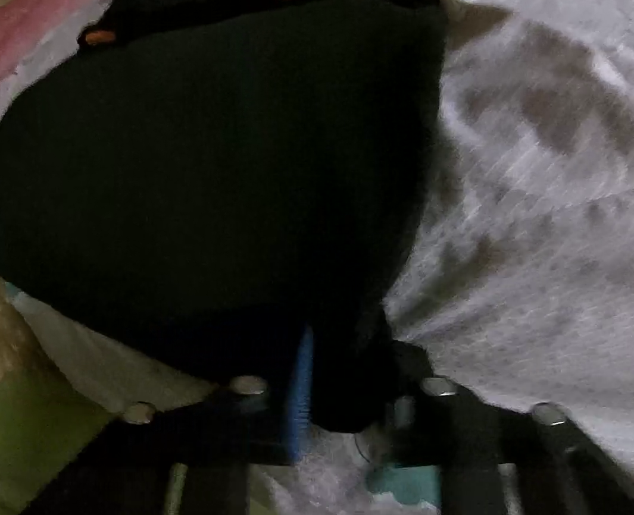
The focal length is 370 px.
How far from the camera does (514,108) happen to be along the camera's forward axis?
0.122 m

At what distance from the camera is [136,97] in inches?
7.21

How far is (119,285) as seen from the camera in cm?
14.8

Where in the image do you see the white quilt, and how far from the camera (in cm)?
(612, 191), 9.9 cm

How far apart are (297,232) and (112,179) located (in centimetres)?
11.0

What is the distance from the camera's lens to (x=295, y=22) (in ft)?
0.535

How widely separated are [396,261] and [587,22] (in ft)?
0.653

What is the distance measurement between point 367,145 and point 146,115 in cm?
12.6

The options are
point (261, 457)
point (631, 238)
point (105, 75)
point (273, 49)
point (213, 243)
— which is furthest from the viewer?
point (105, 75)

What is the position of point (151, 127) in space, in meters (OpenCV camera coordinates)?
(-0.088, -0.066, 0.169)

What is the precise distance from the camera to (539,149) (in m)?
0.114

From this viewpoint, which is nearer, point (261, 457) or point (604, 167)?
point (261, 457)

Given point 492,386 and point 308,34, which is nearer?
point 492,386

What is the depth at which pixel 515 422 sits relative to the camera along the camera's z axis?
2.60 inches

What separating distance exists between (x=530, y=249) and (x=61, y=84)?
0.359m

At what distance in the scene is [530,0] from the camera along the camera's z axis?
165mm

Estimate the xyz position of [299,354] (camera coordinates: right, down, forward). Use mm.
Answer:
(-5, 26, 97)

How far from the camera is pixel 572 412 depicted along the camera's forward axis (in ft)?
0.276
